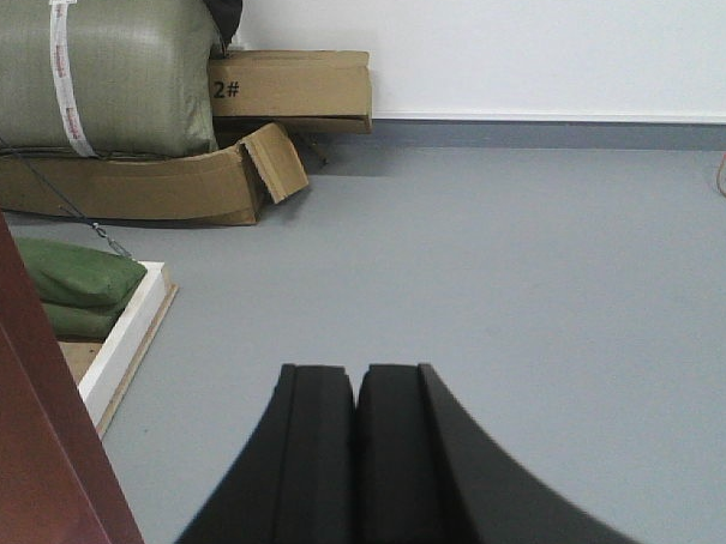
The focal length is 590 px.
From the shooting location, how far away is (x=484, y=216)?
1.843 m

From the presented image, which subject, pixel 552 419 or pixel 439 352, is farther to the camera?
pixel 439 352

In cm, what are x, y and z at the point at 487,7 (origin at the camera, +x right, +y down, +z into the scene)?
(40.0, -85.0, 189.7)

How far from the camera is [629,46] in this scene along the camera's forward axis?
6.373ft

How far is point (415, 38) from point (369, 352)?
114.9 centimetres

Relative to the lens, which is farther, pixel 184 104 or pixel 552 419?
pixel 184 104

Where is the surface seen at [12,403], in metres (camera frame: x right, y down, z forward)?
(-0.270, 0.101, 0.465)

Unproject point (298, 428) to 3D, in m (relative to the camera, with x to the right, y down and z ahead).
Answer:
(-0.012, 0.028, 0.108)

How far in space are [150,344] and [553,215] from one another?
1221 millimetres

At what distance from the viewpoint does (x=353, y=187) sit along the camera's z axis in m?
2.000

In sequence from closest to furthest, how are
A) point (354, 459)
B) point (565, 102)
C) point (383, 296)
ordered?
point (354, 459), point (383, 296), point (565, 102)

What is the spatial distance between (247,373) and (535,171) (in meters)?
1.248

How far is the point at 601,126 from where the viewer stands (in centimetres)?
212.3

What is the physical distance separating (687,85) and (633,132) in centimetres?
21.8

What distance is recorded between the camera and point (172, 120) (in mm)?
1585

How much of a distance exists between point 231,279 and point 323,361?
460 mm

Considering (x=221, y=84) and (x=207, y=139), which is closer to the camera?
(x=207, y=139)

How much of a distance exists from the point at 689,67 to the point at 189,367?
1828 mm

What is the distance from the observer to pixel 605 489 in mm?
1122

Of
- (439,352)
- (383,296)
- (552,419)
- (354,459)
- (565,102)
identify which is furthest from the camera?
(565,102)

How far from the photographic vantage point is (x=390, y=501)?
9.5 centimetres

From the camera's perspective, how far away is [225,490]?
3.63 inches

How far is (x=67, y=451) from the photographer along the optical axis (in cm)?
52.1
